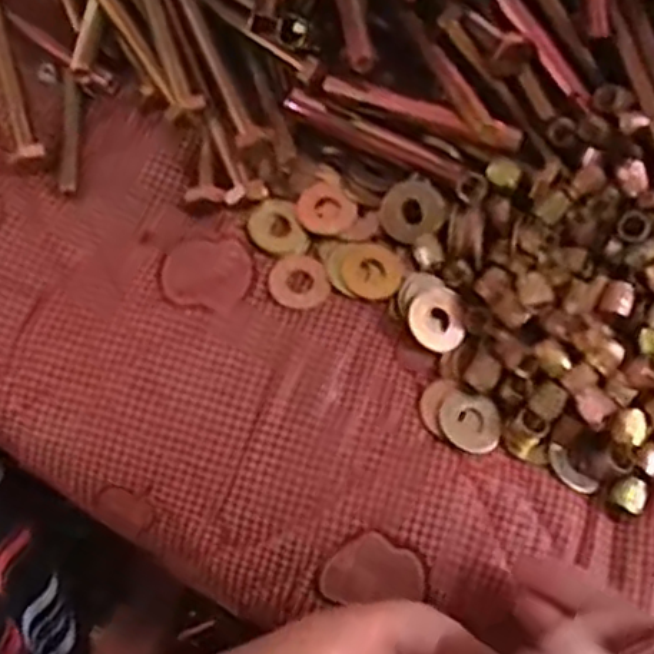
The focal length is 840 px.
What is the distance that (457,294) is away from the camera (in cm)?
33.8

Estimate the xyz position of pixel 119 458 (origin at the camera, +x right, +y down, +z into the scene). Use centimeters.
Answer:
(-7.7, 4.8, 30.8)

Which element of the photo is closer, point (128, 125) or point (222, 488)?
point (222, 488)

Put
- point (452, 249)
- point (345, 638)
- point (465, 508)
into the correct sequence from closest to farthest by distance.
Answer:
point (345, 638) < point (465, 508) < point (452, 249)

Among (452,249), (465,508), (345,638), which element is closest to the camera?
(345,638)

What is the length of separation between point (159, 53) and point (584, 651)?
26.7 cm

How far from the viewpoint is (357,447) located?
0.307m

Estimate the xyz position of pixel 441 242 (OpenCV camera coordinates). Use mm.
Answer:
(46, -34, 338)

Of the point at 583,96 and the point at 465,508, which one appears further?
the point at 583,96

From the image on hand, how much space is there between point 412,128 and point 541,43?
0.222 ft

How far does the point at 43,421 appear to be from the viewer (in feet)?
1.015

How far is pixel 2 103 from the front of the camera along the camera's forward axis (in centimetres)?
34.5

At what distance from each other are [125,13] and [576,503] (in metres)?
0.265

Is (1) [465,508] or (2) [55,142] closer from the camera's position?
(1) [465,508]

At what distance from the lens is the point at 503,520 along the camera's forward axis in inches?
12.04

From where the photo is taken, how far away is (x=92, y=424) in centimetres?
30.8

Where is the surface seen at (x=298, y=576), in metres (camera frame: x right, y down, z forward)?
(-0.011, 0.091, 0.308)

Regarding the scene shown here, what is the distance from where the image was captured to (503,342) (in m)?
0.325

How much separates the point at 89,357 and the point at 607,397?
0.626 ft

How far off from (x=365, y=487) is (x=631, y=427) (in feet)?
0.329

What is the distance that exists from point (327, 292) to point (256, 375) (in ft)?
0.148

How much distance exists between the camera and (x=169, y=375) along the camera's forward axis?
1.020ft

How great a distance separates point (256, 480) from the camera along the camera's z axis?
0.306 m
